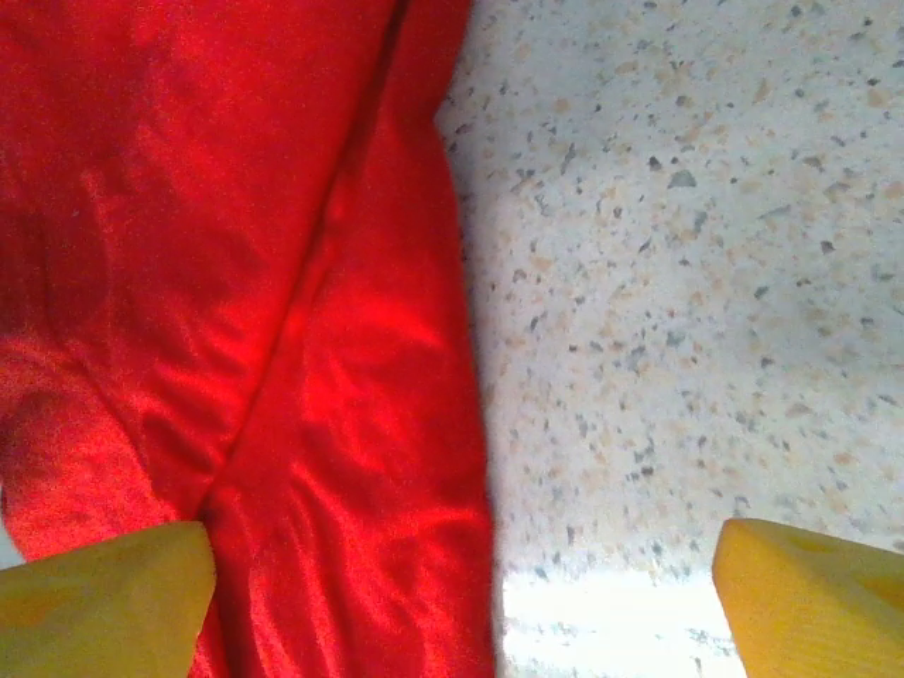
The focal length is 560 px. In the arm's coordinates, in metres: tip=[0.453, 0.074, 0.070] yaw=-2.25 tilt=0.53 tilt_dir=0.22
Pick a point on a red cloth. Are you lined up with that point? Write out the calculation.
Red cloth: at (236, 352)
Going straight down, the gripper lands at: (552, 448)
Offset right in the image ≈ -0.086 m
Offset up in the image ≈ 0.024 m
Image right, in the arm's axes = (cos(yaw), sin(yaw)) = (cos(-2.25), sin(-2.25)) = (-0.628, -0.778)
Image up, in the arm's axes = (-sin(yaw), cos(yaw)) = (0.778, -0.628)
Move = offset right · image right + offset up · image up = -0.086 · (-0.628, -0.778) + 0.024 · (0.778, -0.628) = (0.073, 0.052) m
Goal = tip + move = (0.453, 0.074) + (0.073, 0.052) = (0.526, 0.126) m
Distance to move = √(0.073² + 0.052²) = 0.090 m
Lined up (within 0.02 m)? 0.090 ≥ 0.02, so no
